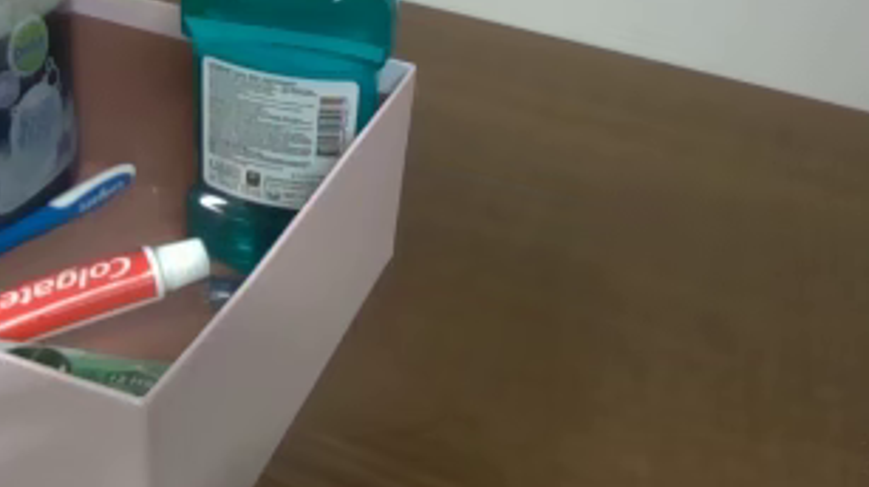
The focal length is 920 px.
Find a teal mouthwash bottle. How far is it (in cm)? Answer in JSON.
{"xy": [284, 1], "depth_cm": 31.5}
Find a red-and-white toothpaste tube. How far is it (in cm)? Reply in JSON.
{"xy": [114, 284], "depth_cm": 34.2}
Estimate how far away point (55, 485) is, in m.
0.22
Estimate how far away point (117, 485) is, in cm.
21.5
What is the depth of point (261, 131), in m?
0.34
